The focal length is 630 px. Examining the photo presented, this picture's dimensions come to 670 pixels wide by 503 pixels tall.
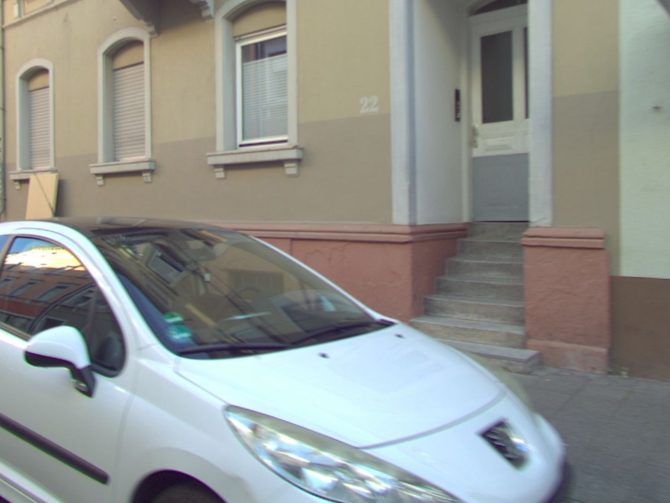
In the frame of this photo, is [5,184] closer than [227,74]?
No

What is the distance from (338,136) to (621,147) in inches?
104

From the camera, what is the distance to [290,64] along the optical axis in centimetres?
680

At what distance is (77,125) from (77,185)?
3.03 feet

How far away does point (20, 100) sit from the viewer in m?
10.4

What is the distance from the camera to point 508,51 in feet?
26.7

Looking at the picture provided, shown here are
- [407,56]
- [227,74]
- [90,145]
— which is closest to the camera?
[407,56]

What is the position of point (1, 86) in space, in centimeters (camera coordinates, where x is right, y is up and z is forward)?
(-606, 291, 1060)

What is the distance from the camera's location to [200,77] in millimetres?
7639

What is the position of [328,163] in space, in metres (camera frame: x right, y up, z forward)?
(-0.09, 0.91, 6.65)

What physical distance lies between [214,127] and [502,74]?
3663 mm

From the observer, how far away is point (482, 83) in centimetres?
715

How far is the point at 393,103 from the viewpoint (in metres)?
6.15

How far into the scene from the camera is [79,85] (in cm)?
923

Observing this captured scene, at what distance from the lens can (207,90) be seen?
25.0 ft

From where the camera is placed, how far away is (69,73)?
940 centimetres

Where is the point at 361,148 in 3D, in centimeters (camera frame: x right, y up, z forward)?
(26, 102, 638)

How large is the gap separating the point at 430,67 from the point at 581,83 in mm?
1608

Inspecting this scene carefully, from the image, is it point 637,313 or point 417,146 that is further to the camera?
point 417,146

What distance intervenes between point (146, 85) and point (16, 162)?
3.84 m

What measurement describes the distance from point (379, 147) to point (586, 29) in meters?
2.06

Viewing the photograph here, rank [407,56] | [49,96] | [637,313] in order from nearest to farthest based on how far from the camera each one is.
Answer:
[637,313]
[407,56]
[49,96]

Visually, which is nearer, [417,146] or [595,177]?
[595,177]
